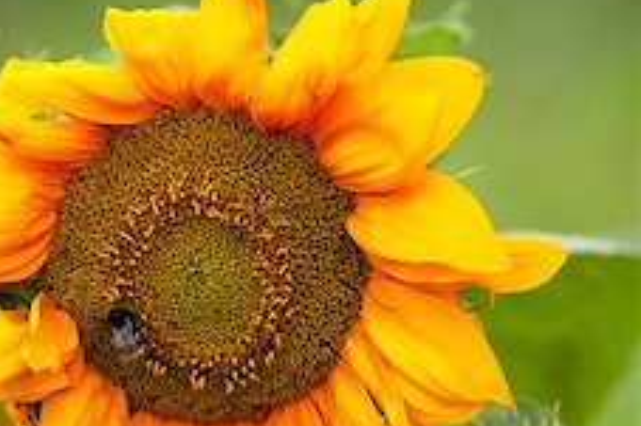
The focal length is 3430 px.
### Checking: how far is the flower center disc located at (x=207, y=266) from my camera right now? Use a full sentence.
The depth at the flower center disc located at (x=207, y=266) is 0.873 meters.

### I need the width of the flower center disc located at (x=207, y=266). Use a full sentence.
The flower center disc located at (x=207, y=266) is approximately 0.080 meters in width.

### Distance from the sunflower head located at (x=204, y=277) to the flower center disc located at (x=207, y=266)? Use a full sentence.
A string stretched from the flower center disc located at (x=207, y=266) to the sunflower head located at (x=204, y=277) would measure 0.003 meters.

